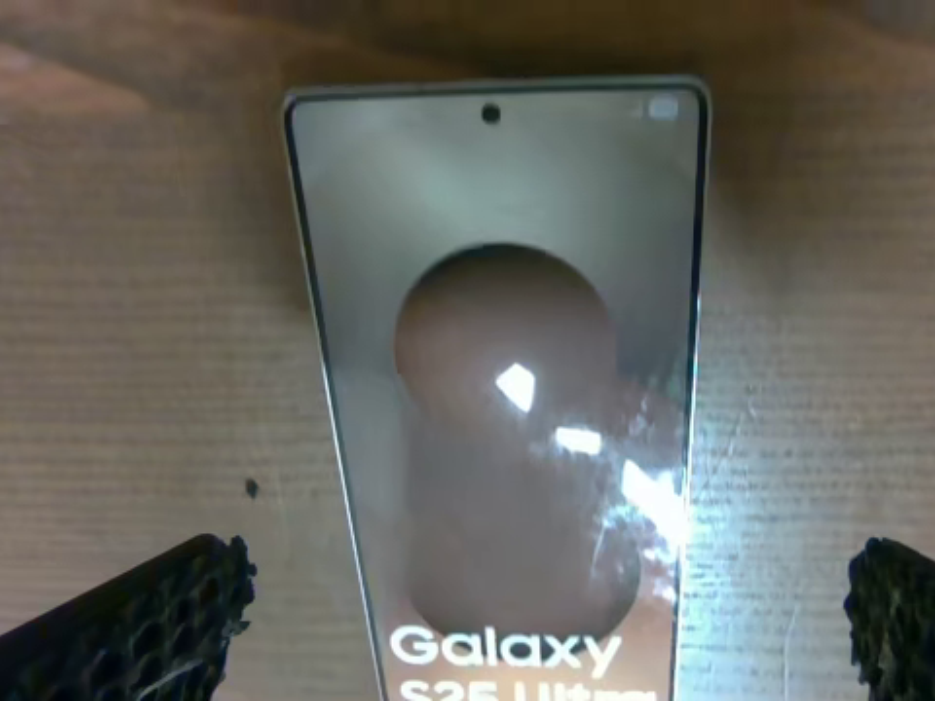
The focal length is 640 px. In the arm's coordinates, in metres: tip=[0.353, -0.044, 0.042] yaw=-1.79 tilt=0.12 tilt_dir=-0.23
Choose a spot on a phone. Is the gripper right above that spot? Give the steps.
Phone: pixel (499, 197)
Where the gripper would land: (546, 445)
Gap right in the image ≈ -0.010 m
Gap up in the image ≈ 0.052 m
Image right, in the arm's axes = (cos(yaw), sin(yaw)) = (cos(-1.79), sin(-1.79)) = (-0.217, -0.976)
Image up, in the arm's axes = (-sin(yaw), cos(yaw)) = (0.976, -0.217)
Move = gap right × image right + gap up × image up = -0.010 × (-0.217, -0.976) + 0.052 × (0.976, -0.217) = (0.053, -0.002) m
Target = tip + move = (0.353, -0.044) + (0.053, -0.002) = (0.406, -0.046) m
Length of the move = √(0.053² + (-0.002)²) = 0.053 m
Lined up (within 0.02 m)? 0.053 ≥ 0.02, so no
